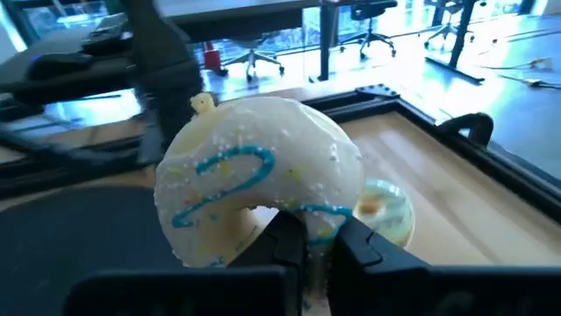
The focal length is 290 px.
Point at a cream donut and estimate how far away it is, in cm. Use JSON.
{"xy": [259, 188], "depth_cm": 8.3}
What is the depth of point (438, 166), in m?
0.392
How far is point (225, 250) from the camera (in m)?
0.099
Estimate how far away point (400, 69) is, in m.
3.163
